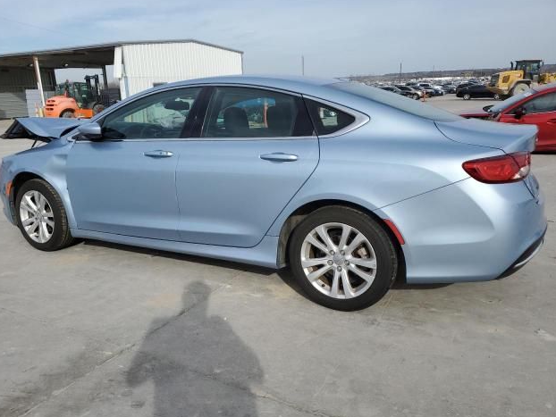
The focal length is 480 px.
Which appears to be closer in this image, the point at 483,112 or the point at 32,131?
the point at 32,131

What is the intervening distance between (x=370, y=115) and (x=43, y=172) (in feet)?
10.1

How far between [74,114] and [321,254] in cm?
2575

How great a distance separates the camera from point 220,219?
12.1ft

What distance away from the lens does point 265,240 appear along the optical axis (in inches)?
140

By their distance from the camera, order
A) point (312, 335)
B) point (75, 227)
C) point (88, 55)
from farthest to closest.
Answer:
point (88, 55)
point (75, 227)
point (312, 335)

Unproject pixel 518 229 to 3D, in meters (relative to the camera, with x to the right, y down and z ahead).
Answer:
(1.47, 0.13, 2.98)

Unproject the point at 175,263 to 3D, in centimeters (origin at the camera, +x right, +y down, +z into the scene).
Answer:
(-92, 50, 435)

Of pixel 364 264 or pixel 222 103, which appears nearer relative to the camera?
pixel 364 264

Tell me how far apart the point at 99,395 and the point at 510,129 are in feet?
10.3

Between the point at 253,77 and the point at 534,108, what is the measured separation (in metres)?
8.26

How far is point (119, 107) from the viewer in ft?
13.8

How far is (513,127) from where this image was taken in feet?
11.7

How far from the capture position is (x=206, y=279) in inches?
158

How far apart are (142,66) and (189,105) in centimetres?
2437

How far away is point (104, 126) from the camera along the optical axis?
14.1ft

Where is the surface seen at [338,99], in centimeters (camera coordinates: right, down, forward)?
(42, -76, 336)

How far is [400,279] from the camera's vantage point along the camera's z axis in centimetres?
348

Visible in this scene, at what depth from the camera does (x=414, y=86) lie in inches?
2277

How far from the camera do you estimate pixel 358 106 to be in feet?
10.8

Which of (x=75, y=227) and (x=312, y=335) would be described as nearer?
(x=312, y=335)

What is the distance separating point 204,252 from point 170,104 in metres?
1.27

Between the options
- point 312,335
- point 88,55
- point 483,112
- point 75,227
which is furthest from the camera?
point 88,55
